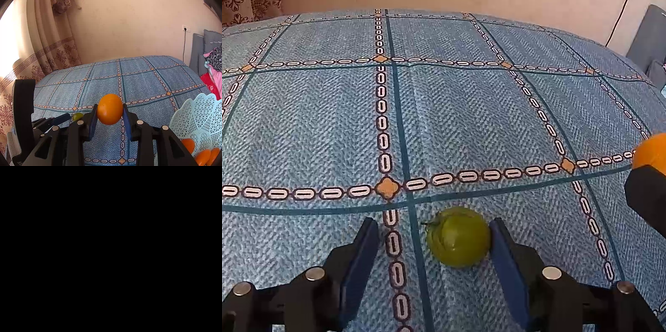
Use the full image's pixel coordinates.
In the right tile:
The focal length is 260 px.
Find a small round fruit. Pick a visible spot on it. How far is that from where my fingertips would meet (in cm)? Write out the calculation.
Where the fingertips would meet: pixel (431, 227), depth ~ 13.1 cm
Small round fruit: pixel (457, 237), depth ~ 10.7 cm
Forward = object depth - fingertip depth = 10.7 - 13.1 = -2.4 cm
Right of the fingertips ~ 1.2 cm
Down from the fingertips ~ -0.2 cm
Distance = sqrt(forward**2 + right**2 + down**2) = sqrt((-2.4)**2 + 1.2**2 + (-0.2)**2) = 2.7 cm
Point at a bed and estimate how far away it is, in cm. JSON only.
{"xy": [307, 119], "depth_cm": 16.1}
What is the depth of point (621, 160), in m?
0.181
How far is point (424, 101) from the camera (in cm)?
18.6
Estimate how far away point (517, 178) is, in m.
0.159
